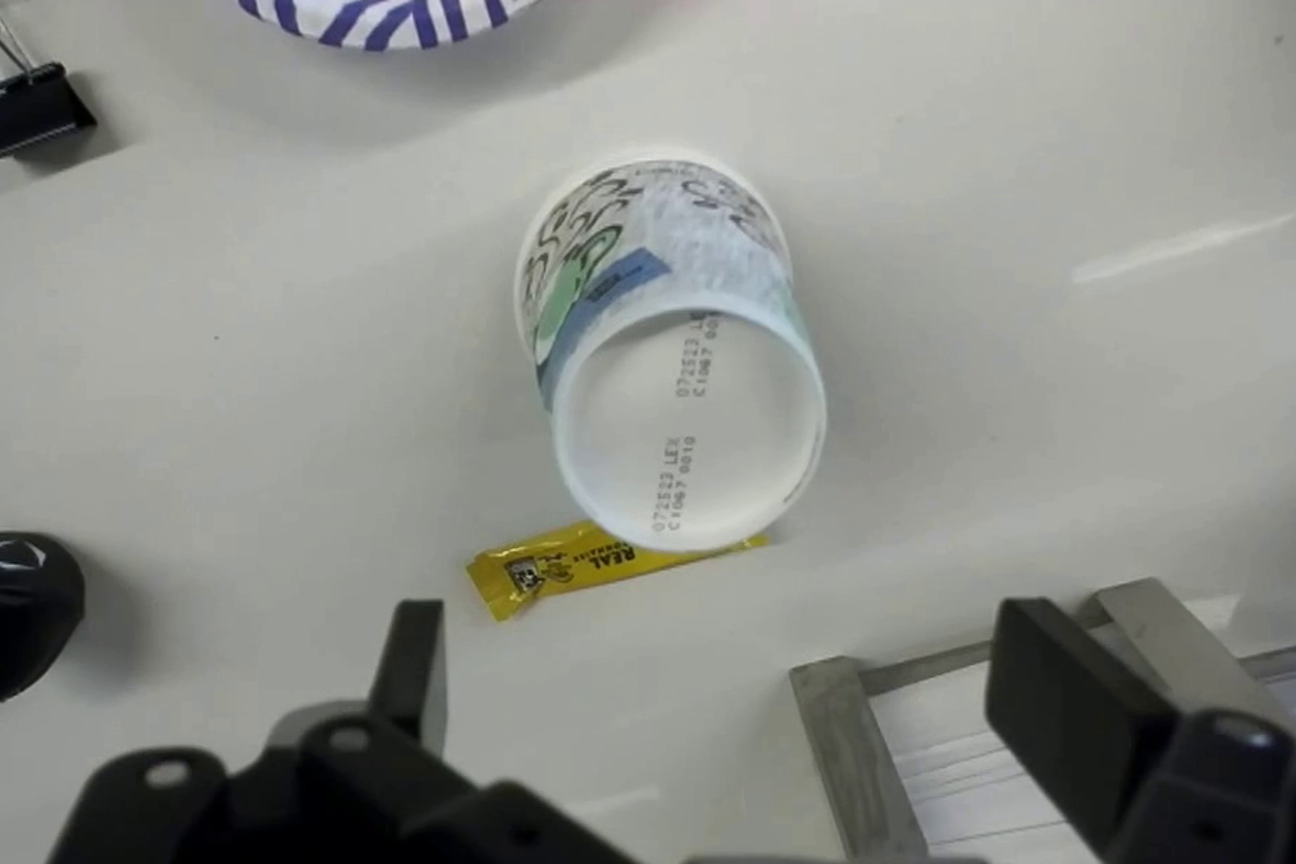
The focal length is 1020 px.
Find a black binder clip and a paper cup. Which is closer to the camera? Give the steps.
Black binder clip: at (28, 109), depth ~ 30.6 cm
Paper cup: at (658, 317), depth ~ 23.1 cm
Compare the depths: 23.1 < 30.6
Closer: paper cup
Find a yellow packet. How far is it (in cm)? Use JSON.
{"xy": [572, 558], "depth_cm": 38.4}
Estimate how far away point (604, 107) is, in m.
0.312
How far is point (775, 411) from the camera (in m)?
0.240
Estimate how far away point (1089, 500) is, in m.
0.369
